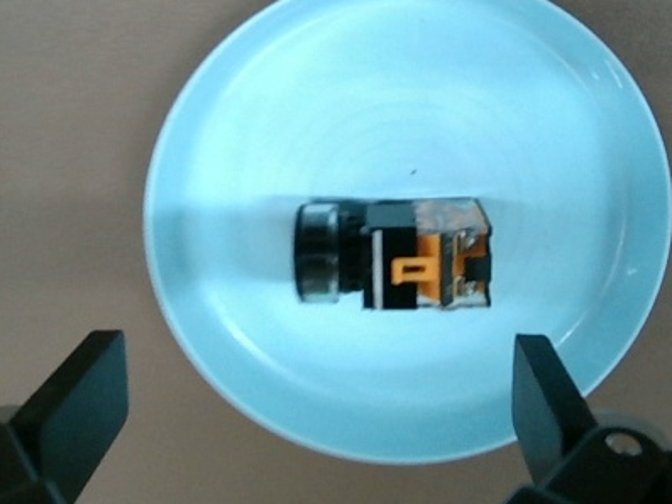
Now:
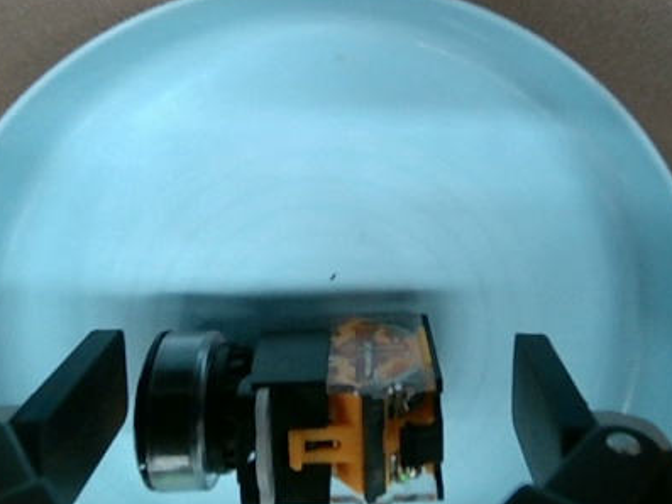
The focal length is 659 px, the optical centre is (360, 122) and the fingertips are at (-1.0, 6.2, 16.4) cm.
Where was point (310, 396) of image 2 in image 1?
[406, 236]
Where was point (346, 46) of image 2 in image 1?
[427, 14]
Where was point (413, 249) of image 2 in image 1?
[470, 154]
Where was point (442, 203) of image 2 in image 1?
[491, 124]
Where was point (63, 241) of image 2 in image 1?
[233, 147]
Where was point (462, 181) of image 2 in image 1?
[505, 109]
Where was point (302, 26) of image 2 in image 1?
out of view
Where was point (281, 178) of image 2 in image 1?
[381, 103]
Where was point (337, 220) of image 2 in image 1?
[417, 133]
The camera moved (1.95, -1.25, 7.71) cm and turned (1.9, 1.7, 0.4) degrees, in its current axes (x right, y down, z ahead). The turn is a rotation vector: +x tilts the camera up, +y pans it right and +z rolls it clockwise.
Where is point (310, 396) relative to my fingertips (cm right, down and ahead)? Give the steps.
Same point in image 1: (406, 236)
Lens distortion: small
With the camera's turn undone = (406, 236) rotated by (-1.9, -1.7, -0.4) degrees = (387, 258)
Disparity in y = 258 − 396 = -138 px
Pixels from centre = 258 − 122 = 136 px
Depth = (focal length × move down − pixels from centre × move ahead) / disparity = (659 × (-1.25) − 136 × 7.71) / (-138) = (-823.75 − 1048.56) / (-138) = -1872.31 / (-138) = 13.6 cm
Right of the camera = (x − centre x) × depth / focal length = (310 − 360) × 13.6 / 659 = -1.0 cm
Down from the camera = (y − centre y) × depth / focal length = (396 − 122) × 13.6 / 659 = 5.7 cm
Offset = (right, down, depth) − fingertips = (-1.0, 5.7, 13.6) − (-1.0, 6.2, 16.4) = (0.0, -0.5, -2.8) cm
Between the fingers? maybe
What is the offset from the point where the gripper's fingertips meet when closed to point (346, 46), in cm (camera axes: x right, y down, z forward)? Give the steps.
Same point in image 1: (427, 14)
Lens distortion: small
With the camera's turn undone = (427, 14) rotated by (-1.9, -1.7, -0.4) degrees = (406, 36)
Disparity in x = 406 − 346 = 60 px
Pixels from centre = 406 − 360 = 46 px
Depth = (focal length × move right − pixels from centre × move ahead) / disparity = (659 × 1.95 − 46 × 7.71) / 60 = (1285.05 − 354.66) / 60 = 930.39 / 60 = 15.5 cm
Right of the camera = (x − centre x) × depth / focal length = (346 − 360) × 15.5 / 659 = -0.3 cm
Down from the camera = (y − centre y) × depth / focal length = (46 − 122) × 15.5 / 659 = -1.8 cm
Offset = (right, down, depth) − fingertips = (-0.3, -1.8, 15.5) − (-1.0, 6.2, 16.4) = (0.7, -8.0, -0.9) cm
Between the fingers? no
